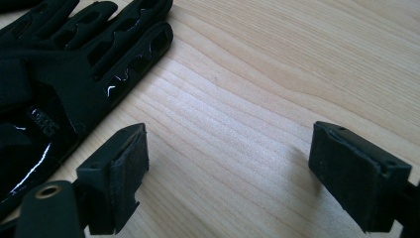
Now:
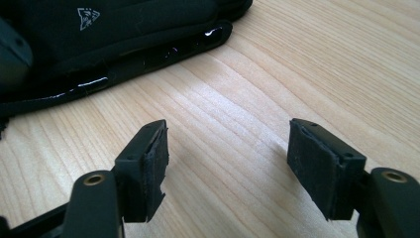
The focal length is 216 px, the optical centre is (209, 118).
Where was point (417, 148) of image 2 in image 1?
[317, 74]
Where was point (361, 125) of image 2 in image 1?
[274, 63]
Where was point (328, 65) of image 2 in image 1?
[248, 21]
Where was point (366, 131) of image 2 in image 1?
[278, 66]
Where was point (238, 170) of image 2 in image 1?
[168, 107]
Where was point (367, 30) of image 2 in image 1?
out of view
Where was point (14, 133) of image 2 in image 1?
out of view
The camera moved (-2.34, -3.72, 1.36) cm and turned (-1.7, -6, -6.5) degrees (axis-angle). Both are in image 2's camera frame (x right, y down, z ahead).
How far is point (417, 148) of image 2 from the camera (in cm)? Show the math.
Match in image 1: (317, 74)
Lens distortion: small
With the camera's turn undone = (317, 74) rotated by (1.7, 6, 6.5) degrees = (353, 79)
Parallax in y = 79 - 148 = -69 px
Pixels from centre = 79 - 118 = -39 px
Depth = (focal length × move down - pixels from centre × move ahead) / parallax = (216 × (-3.72) - (-39) × 1.36) / (-69) = (-803.52 - (-53.04)) / (-69) = -750.48 / (-69) = 10.9 cm
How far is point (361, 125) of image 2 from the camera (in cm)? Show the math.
Match in image 1: (274, 63)
Lens distortion: small
With the camera's turn undone = (274, 63) rotated by (1.7, 6, 6.5) degrees = (307, 63)
Parallax in y = 63 - 125 = -62 px
Pixels from centre = 63 - 118 = -55 px
Depth = (focal length × move down - pixels from centre × move ahead) / parallax = (216 × (-3.72) - (-55) × 1.36) / (-62) = (-803.52 - (-74.8)) / (-62) = -728.72 / (-62) = 11.8 cm
